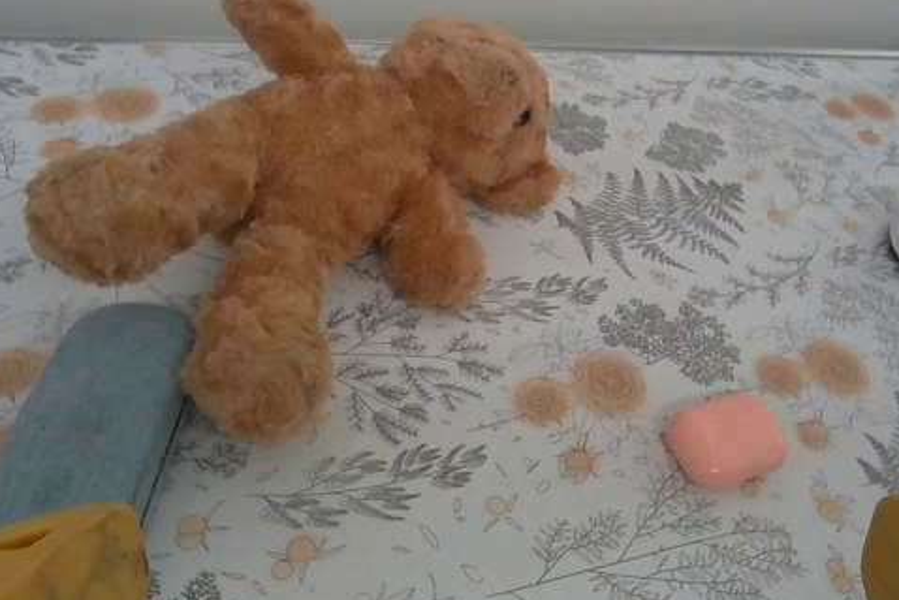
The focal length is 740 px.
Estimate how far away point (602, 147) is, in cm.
55.0
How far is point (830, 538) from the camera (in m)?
0.368
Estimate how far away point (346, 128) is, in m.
0.393
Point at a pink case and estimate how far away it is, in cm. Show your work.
Position in the image: (723, 441)
Endpoints: (711, 403), (742, 481)
Span in pixels = sqrt((742 - 711)^2 + (481 - 403)^2) = 84 px
Actual span: about 4.1 cm
Depth = focal length * actual span / span in pixels = 740 * 4.1 / 84 = 36.1 cm
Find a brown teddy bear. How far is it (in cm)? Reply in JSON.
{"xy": [311, 170], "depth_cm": 38.1}
